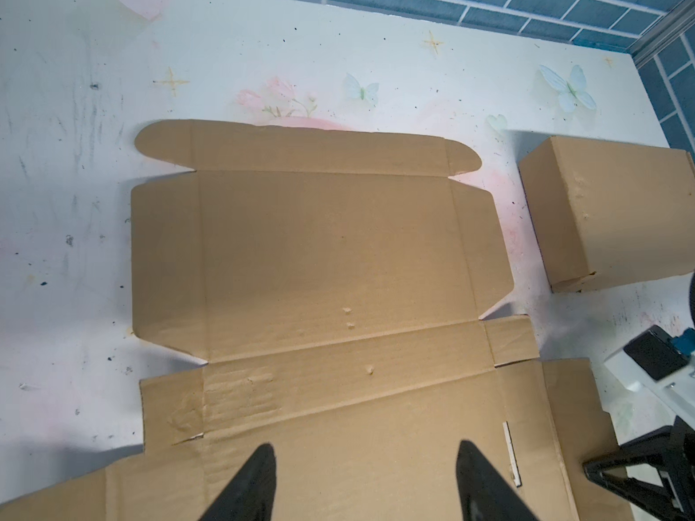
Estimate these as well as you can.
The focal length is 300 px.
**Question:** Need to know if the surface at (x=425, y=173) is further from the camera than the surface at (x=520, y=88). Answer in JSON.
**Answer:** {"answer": false}

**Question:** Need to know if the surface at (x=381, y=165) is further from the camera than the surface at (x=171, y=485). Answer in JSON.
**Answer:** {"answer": true}

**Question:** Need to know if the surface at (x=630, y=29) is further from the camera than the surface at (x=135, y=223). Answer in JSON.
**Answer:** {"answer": true}

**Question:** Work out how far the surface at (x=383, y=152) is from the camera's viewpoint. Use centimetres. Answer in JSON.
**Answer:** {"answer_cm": 34.6}

